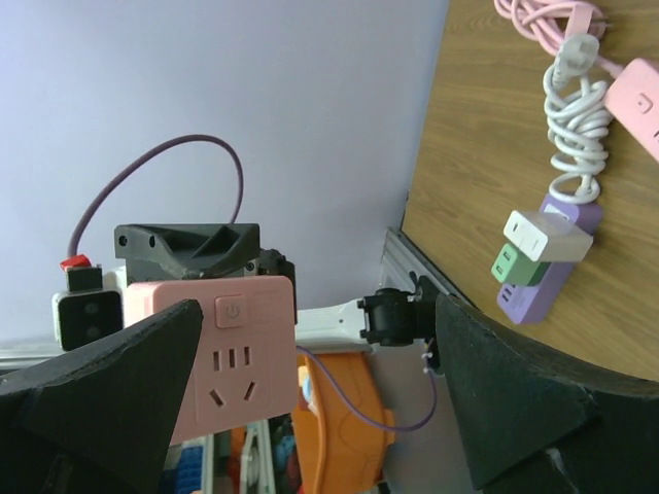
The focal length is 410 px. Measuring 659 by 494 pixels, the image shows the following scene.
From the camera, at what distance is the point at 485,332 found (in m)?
0.102

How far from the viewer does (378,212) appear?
0.906 metres

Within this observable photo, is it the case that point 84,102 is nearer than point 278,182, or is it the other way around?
point 84,102

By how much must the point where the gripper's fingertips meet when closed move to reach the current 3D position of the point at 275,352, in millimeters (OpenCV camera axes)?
(-18, 23, 20)

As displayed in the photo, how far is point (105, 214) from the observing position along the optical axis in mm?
769

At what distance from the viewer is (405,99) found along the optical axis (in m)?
0.806

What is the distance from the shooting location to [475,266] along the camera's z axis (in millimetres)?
607

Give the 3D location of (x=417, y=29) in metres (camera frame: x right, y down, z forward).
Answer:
(0.161, -0.411, 0.752)

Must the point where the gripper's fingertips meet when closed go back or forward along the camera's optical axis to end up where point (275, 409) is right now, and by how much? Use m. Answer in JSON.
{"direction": "forward", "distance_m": 0.019}

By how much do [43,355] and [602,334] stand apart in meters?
0.963

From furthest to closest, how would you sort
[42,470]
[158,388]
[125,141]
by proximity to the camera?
[125,141] → [158,388] → [42,470]

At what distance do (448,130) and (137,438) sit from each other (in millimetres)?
681

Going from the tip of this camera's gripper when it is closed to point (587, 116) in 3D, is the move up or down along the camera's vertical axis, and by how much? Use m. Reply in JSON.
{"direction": "up", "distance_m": 0.147}

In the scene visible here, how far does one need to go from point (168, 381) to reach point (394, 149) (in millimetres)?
793

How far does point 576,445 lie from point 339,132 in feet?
2.596

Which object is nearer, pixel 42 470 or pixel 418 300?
pixel 42 470

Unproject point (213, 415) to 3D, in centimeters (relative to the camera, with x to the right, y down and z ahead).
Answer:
(-4.4, 6.2, 15.3)

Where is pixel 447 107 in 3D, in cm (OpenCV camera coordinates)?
(19.7, -24.2, 68.9)

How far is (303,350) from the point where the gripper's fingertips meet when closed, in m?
0.755

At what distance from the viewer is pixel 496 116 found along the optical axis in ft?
1.849

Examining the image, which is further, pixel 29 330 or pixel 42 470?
pixel 29 330

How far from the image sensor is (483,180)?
59.2cm

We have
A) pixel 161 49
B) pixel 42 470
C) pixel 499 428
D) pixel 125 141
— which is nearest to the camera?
pixel 42 470

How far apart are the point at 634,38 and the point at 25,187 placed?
2.978ft

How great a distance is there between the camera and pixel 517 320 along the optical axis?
477mm

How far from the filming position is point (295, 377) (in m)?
0.173

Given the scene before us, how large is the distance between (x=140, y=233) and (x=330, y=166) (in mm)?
603
